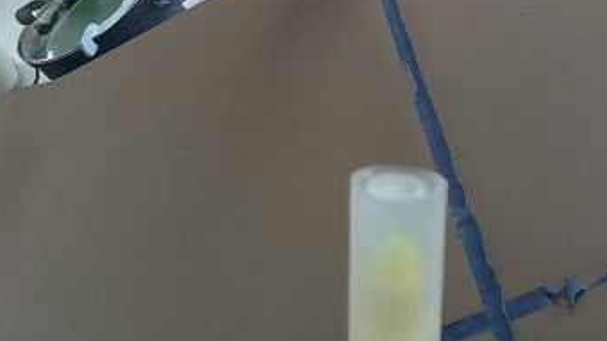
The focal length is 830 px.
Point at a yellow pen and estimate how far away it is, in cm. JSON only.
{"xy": [397, 200], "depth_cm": 12.7}
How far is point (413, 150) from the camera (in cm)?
45.8
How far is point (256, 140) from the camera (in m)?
0.536
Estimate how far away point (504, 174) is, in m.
0.414
